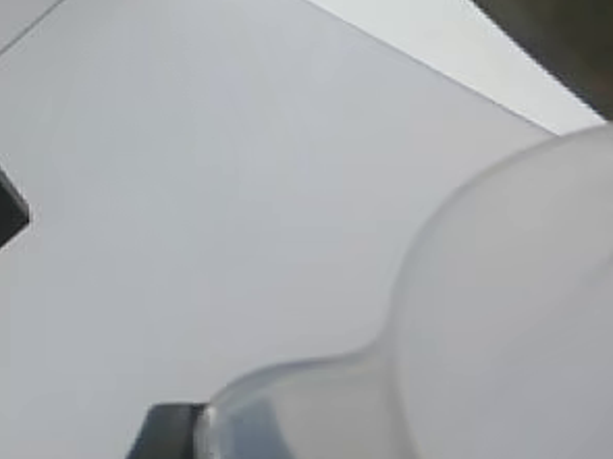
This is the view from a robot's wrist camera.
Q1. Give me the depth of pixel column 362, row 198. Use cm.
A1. 50.4 cm

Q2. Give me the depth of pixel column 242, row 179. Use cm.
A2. 53.6 cm

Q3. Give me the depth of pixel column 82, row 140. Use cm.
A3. 58.5 cm

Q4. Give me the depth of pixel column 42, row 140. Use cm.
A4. 59.5 cm

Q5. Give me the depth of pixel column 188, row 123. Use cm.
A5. 56.9 cm

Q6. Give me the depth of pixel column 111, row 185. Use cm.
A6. 56.0 cm

